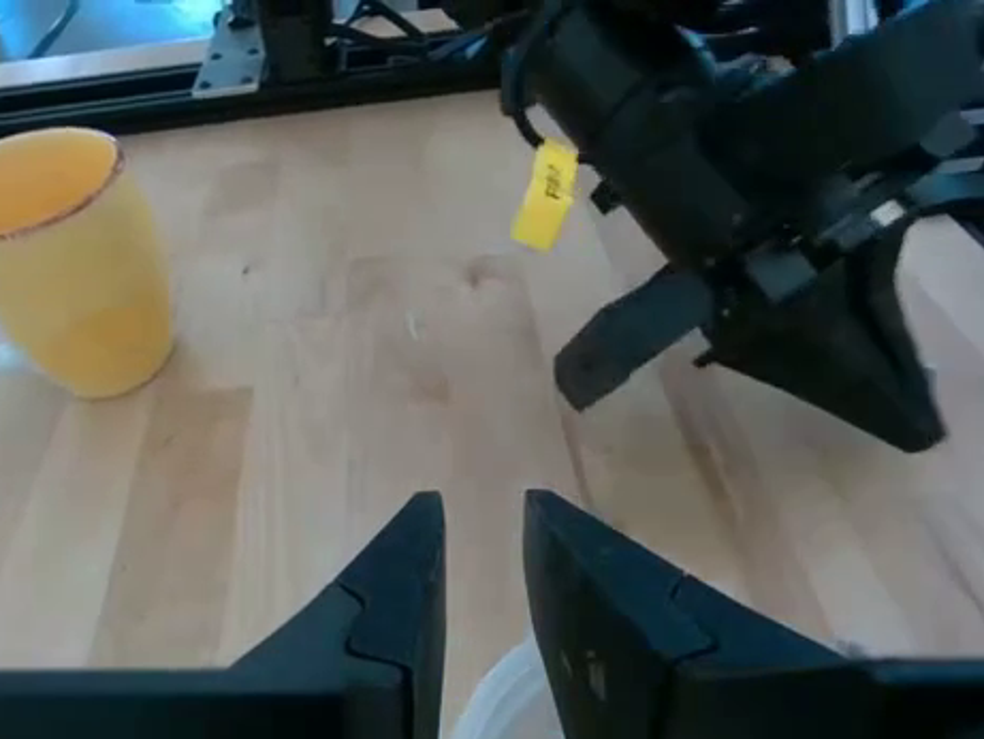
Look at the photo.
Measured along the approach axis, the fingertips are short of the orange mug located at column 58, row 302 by 178 millimetres.
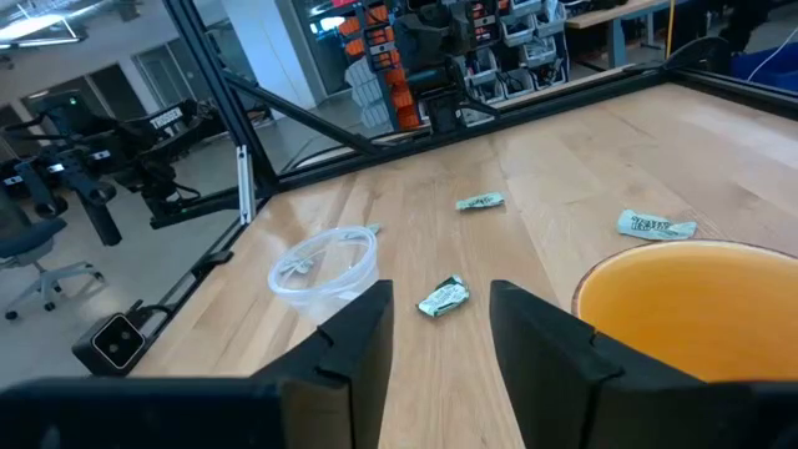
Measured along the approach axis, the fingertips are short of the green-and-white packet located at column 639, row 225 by 232 millimetres.
